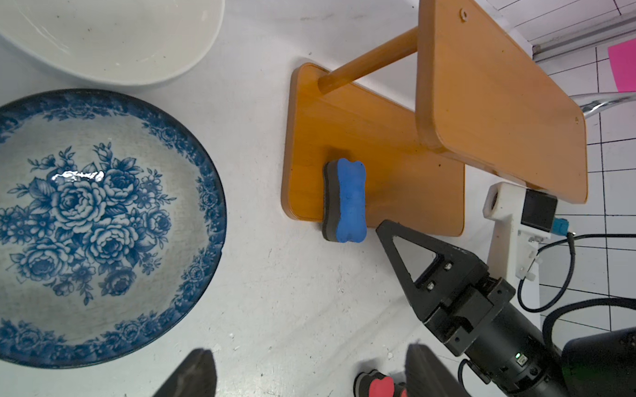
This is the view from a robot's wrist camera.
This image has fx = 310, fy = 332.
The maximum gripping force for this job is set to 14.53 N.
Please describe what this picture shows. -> The picture shows a pale work surface with a floral dish, a plain white dish, a two-tier wooden stand holding a small two-toned block, and a black robotic gripper on the right.
farther from camera: the point at [330, 361] or the point at [235, 256]? -> point at [330, 361]
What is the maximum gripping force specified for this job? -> The maximum gripping force is 14.53 N.
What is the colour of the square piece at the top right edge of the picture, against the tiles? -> The square piece is pink.
How far off is the blue-patterned bowl at [66, 230] from whoever took this picture (cm)? Round it. Digits only. -> 17
Is the point at [375, 39] or the point at [628, 59] the nearer one? -> point at [375, 39]
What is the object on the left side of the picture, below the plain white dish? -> It is a round dish decorated with a blue floral pattern.
